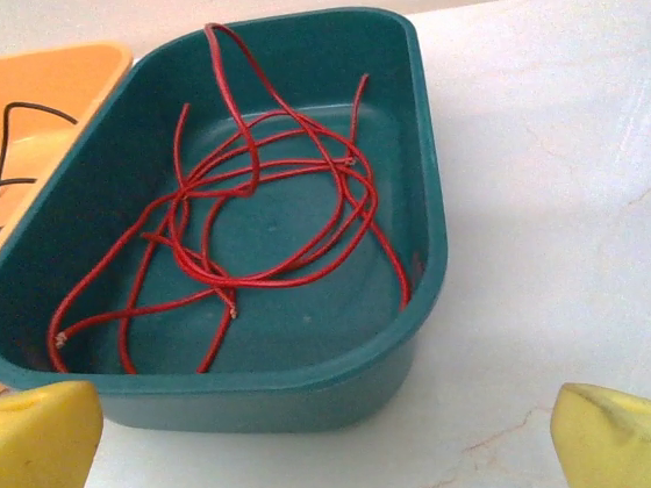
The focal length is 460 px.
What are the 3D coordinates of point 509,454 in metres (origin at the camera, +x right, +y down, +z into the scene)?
(0.063, 0.072, 0.155)

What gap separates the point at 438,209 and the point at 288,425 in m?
0.088

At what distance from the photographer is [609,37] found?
12.97 inches

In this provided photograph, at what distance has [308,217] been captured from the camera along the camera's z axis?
9.68 inches

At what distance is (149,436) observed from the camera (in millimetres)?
179

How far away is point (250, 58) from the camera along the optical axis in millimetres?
277

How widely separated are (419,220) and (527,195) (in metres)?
0.094

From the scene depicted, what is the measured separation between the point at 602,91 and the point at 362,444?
0.263 metres

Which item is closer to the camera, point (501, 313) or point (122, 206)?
point (501, 313)

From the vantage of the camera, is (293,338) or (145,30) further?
(145,30)

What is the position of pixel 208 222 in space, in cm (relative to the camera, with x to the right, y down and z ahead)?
(-6.4, -1.2, 25.0)

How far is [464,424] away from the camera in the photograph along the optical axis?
0.539ft

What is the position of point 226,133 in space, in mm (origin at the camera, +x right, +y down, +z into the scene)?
(-68, -76, 312)

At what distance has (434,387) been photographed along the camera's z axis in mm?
175

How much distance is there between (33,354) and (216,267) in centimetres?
8.8

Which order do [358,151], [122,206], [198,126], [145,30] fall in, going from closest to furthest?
[122,206] < [358,151] < [198,126] < [145,30]

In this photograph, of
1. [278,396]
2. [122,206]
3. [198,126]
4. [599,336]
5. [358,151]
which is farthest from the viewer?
[198,126]

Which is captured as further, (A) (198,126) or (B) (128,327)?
(A) (198,126)

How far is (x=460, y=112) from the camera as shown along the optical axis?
11.61 inches

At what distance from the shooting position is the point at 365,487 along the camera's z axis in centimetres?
15.5

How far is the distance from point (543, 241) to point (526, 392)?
7.8 centimetres

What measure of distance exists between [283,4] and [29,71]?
0.725 ft

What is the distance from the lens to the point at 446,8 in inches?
16.01
